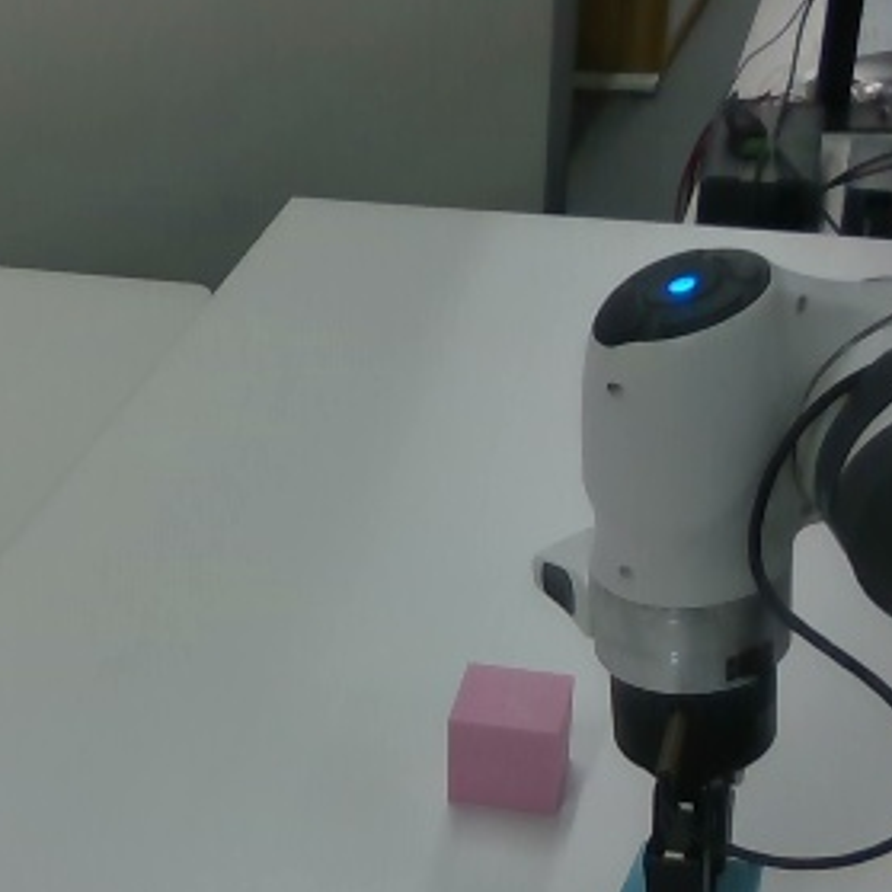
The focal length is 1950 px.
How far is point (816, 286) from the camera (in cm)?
79.6
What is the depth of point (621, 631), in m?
0.861
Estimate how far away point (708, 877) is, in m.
0.934
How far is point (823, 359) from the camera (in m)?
0.801
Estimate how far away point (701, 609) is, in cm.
83.3
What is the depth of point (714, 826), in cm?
92.8
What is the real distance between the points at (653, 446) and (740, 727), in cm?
15.9
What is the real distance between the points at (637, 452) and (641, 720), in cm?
14.7
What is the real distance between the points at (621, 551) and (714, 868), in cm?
18.2
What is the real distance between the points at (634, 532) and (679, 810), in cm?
15.5
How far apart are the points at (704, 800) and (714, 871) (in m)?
0.045
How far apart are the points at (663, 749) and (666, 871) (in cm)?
5.6
